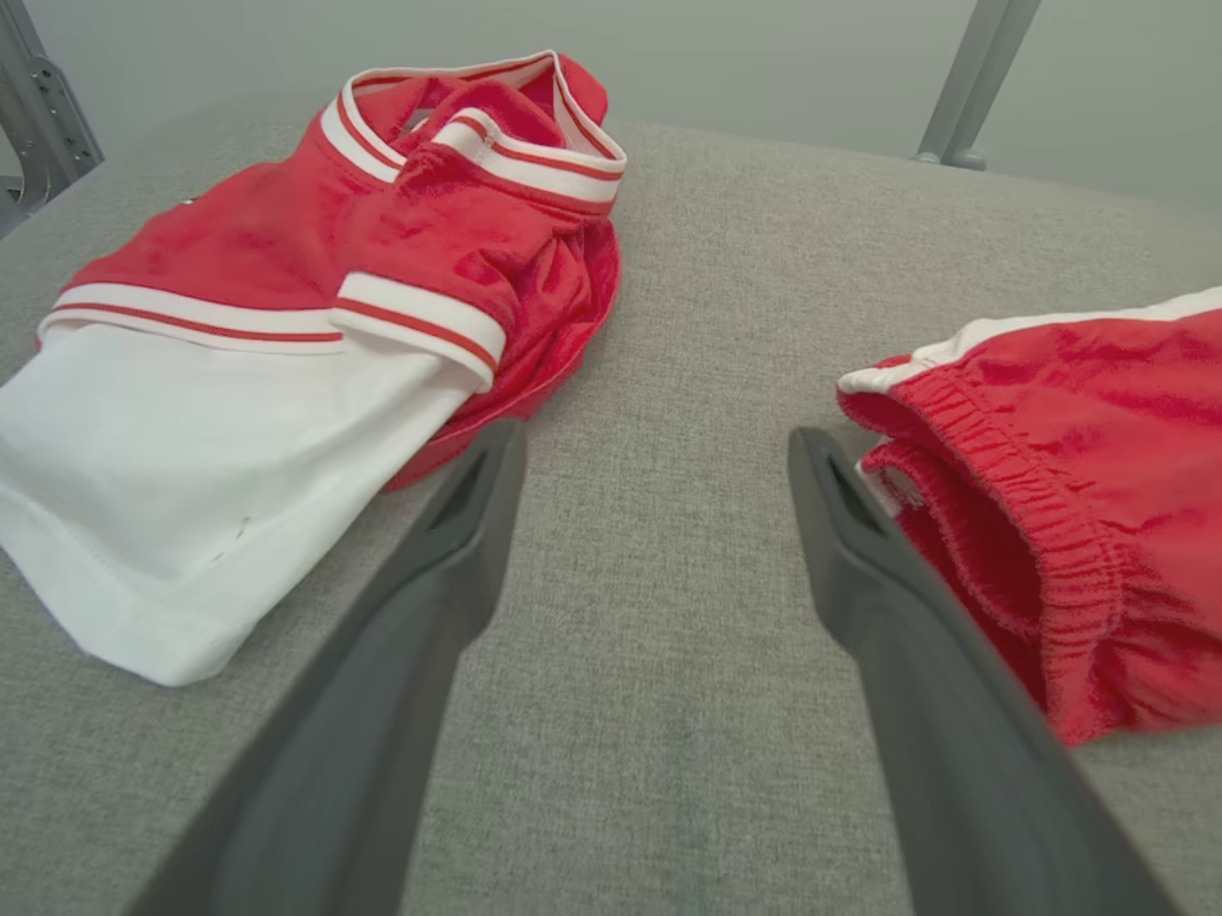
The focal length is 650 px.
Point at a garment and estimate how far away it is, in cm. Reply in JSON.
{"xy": [353, 306], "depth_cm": 17.7}
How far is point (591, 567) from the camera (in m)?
0.189
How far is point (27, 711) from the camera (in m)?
0.155
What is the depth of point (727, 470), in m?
0.213
